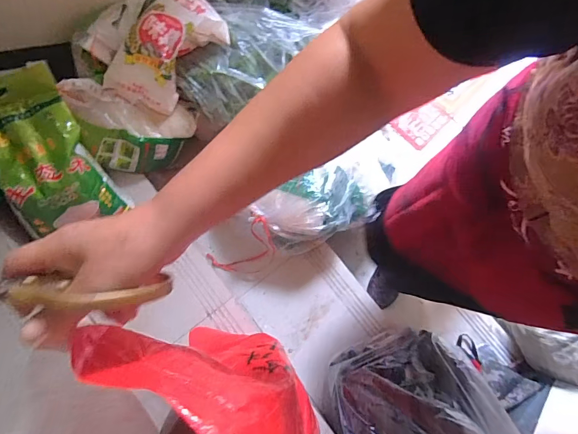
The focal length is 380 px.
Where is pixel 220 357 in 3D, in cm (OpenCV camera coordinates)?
(-9.9, 19.9, 54.7)

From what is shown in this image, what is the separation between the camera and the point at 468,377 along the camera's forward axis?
0.871m

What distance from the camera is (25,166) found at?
0.723 metres

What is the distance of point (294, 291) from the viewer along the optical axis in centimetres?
108.3

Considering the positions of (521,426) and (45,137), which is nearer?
(45,137)

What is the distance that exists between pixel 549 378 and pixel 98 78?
140.1 centimetres

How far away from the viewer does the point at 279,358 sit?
0.532 metres

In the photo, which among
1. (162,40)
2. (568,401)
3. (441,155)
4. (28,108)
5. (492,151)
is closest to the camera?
(492,151)

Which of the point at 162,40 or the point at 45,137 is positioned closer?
the point at 45,137

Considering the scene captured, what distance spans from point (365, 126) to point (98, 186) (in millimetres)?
679

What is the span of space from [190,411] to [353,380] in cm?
69.3

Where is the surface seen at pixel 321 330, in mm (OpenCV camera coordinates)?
(88, 310, 1063)

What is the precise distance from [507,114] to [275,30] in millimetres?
601

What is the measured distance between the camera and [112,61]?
0.857 metres

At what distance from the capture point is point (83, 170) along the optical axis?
2.549ft

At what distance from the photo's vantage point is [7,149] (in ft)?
2.338

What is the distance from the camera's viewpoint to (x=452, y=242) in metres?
0.628

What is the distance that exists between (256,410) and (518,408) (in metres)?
1.029

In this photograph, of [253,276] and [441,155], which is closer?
[441,155]

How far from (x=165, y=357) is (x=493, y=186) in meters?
0.487

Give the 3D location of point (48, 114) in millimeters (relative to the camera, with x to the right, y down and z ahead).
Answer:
(-475, -202, 732)

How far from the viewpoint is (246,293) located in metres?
1.060

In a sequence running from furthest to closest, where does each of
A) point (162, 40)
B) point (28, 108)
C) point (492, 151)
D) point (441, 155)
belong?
point (162, 40)
point (28, 108)
point (441, 155)
point (492, 151)
